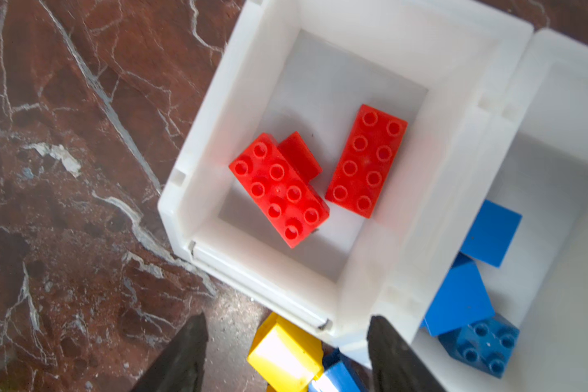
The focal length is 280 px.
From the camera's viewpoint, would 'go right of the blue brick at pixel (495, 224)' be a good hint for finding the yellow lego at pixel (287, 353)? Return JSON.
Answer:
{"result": "no"}
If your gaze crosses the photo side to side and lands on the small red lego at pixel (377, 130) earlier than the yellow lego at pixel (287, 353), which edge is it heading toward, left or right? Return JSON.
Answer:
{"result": "left"}
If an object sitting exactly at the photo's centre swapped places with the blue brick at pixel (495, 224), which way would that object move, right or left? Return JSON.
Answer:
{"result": "right"}
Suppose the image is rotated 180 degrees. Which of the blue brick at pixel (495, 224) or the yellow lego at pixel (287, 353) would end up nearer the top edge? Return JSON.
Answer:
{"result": "the yellow lego"}
